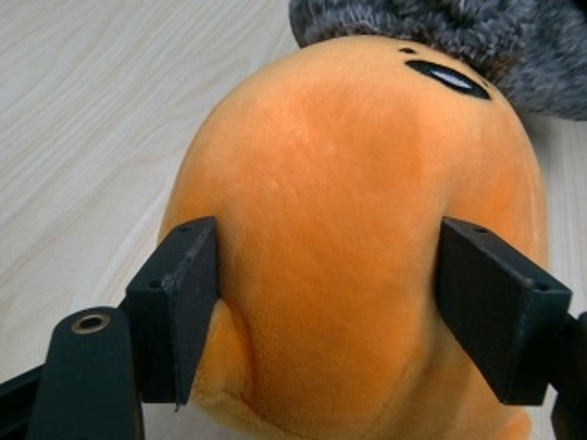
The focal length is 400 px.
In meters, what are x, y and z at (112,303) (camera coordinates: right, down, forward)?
(-0.077, 0.036, 0.169)

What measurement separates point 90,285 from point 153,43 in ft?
0.663

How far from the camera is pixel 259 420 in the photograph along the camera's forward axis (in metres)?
0.089

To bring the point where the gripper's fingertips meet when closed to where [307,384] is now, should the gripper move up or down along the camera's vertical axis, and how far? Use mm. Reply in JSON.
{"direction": "down", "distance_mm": 28}

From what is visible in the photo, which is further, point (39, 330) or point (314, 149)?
point (39, 330)

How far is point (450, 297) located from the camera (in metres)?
0.087

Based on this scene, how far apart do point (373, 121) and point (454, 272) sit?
3.8 cm

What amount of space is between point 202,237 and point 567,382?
0.069 meters

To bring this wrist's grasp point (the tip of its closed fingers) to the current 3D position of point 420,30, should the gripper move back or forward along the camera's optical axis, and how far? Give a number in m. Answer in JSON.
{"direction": "forward", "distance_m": 0.019}

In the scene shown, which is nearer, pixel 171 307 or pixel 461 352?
pixel 171 307

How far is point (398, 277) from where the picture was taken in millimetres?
86

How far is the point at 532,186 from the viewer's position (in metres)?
0.106

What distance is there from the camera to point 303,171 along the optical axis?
3.49 inches

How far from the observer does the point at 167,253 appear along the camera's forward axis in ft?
0.247

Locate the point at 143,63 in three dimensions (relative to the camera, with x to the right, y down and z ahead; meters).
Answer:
(-0.106, -0.111, 0.280)

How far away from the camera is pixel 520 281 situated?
67 mm

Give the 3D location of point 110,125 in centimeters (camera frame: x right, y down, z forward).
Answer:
(-11.0, -5.7, 23.9)

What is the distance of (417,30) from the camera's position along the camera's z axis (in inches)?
5.23

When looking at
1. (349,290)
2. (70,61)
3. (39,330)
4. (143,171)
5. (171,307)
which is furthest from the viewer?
(70,61)

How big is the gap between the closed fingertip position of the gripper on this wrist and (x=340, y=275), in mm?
29

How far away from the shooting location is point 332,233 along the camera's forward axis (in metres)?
0.085

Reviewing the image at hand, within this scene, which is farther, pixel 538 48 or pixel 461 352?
pixel 538 48

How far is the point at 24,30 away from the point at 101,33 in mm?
59

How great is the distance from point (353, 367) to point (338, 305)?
0.014m

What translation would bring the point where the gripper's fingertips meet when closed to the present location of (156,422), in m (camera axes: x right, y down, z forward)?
(-0.057, 0.064, 0.026)

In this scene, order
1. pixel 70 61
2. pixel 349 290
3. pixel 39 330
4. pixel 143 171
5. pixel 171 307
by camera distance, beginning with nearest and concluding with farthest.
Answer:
1. pixel 171 307
2. pixel 349 290
3. pixel 39 330
4. pixel 143 171
5. pixel 70 61
